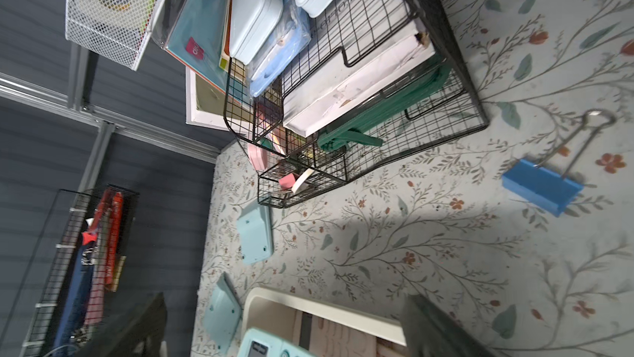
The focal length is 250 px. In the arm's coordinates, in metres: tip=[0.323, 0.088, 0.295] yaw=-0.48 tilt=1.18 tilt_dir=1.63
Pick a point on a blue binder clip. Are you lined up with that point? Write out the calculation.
Blue binder clip: pixel (533, 182)
Spot straight below the gripper: (507, 300)
Offset right in the picture ≈ 0.055 m
Offset up in the picture ≈ 0.100 m
Picture right, in the arm's axes = (cos(yaw), sin(yaw)) = (cos(-0.48), sin(-0.48)) = (0.887, -0.462)
Picture up, in the arm's axes = (-sin(yaw), cos(yaw)) = (0.462, 0.887)
Move = offset right · picture right + offset up · picture up = 0.055 · (0.887, -0.462) + 0.100 · (0.462, 0.887) = (0.095, 0.063) m
Goal = tip + move = (0.323, 0.088) + (0.095, 0.063) = (0.418, 0.151) m
Length of the move = √(0.095² + 0.063²) = 0.114 m
Lined up (within 0.02 m)? 0.114 ≥ 0.02, so no
